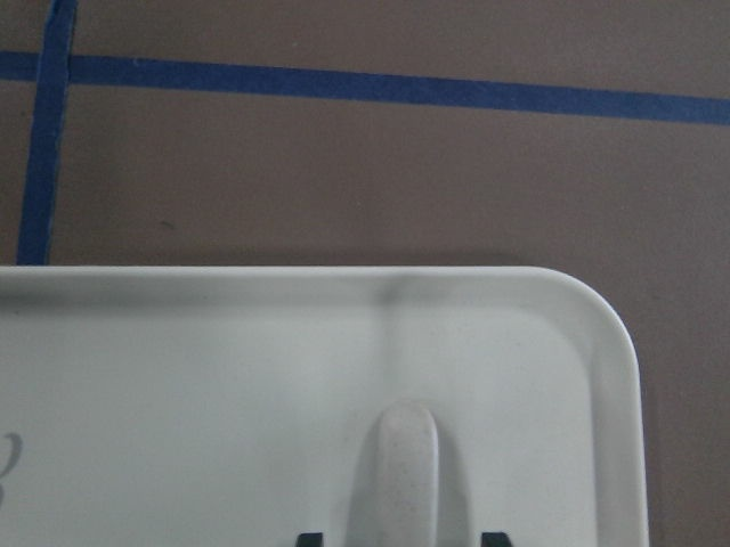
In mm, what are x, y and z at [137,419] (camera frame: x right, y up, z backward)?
(-68, -43, -159)

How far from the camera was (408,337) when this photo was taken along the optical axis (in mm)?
169

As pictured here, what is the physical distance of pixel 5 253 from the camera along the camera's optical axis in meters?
0.164

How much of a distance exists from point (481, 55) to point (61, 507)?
0.196 m

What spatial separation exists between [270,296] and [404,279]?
1.66 inches

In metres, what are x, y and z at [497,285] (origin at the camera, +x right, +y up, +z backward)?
(0.042, -0.003, -0.169)

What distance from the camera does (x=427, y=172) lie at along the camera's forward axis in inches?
7.00

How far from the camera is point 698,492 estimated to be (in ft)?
0.564

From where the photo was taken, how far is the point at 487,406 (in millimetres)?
168

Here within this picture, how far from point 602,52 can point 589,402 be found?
12.2cm

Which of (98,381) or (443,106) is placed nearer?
(98,381)

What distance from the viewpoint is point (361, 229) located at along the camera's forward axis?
0.570 ft

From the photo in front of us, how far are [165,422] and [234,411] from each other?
0.020m

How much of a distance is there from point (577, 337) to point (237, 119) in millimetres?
132

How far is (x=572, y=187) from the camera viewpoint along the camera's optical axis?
0.181 metres

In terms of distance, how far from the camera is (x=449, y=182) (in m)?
0.178

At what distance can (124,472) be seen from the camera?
15.7 cm

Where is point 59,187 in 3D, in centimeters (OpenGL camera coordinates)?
(-9.7, 2.8, -16.8)

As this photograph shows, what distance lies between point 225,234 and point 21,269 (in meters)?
0.058
